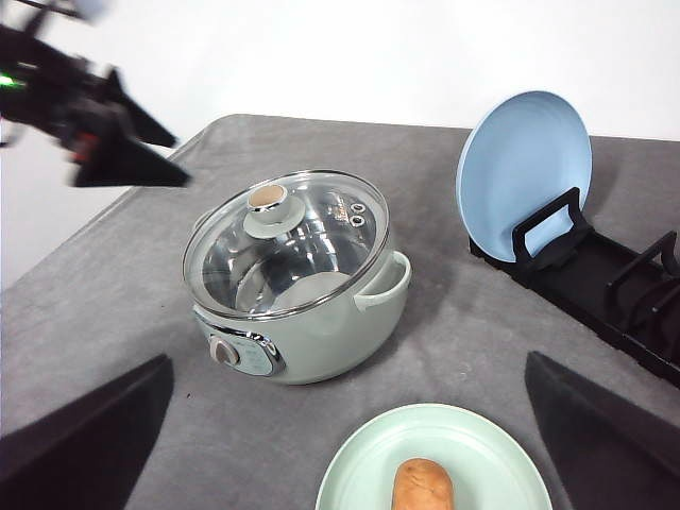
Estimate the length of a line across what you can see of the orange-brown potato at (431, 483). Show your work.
Actual size ≈ 4.8 cm
Edge pixels: (394, 483), (452, 483)
Size in the image = 452 - 394 = 58 px
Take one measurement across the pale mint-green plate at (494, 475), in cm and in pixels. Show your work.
Actual size ≈ 17.4 cm
Edge pixels: (335, 456), (527, 456)
Size in the image = 527 - 335 = 192 px
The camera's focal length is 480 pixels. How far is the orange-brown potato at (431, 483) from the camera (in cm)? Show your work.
Depth = focal length * actual size / size in the image = 480 * 4.8 / 58 = 39.7 cm
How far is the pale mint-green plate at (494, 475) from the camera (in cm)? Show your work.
Depth = focal length * actual size / size in the image = 480 * 17.4 / 192 = 43.5 cm
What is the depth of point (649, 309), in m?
0.500
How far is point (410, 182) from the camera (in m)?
0.794
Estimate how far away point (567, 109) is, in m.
0.570
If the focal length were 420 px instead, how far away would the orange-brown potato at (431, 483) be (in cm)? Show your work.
Depth = focal length * actual size / size in the image = 420 * 4.8 / 58 = 34.8 cm
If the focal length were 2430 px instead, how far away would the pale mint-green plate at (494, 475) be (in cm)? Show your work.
Depth = focal length * actual size / size in the image = 2430 * 17.4 / 192 = 220.2 cm
